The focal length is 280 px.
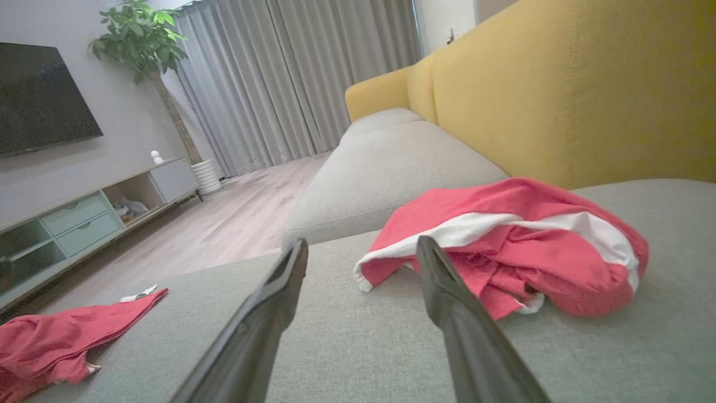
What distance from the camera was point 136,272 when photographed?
1.62 m

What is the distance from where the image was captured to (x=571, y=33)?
1.357ft

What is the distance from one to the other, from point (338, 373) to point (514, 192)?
212 mm

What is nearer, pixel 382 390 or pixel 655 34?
pixel 382 390

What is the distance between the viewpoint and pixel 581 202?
0.714 ft

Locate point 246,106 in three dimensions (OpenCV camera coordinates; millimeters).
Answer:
(-1427, -1501, 3477)

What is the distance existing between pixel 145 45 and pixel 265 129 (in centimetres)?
141.1

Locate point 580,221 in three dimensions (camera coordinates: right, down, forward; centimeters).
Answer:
(17.5, -0.2, 21.3)

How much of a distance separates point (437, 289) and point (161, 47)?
143.97 inches

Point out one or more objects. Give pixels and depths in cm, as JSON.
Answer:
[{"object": "TV stand", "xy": [84, 219], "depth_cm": 176.3}, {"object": "potted plant", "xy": [145, 45], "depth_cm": 255.3}, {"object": "crumpled garment", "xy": [504, 235], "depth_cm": 23.1}]

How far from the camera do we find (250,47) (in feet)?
10.53

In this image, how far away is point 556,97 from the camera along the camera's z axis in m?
0.46

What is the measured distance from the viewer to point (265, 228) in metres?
1.67

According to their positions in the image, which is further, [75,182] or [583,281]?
[75,182]

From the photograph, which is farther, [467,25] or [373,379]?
[467,25]

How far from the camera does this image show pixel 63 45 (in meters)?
2.08

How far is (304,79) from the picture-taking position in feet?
10.93

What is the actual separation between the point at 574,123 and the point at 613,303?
412mm
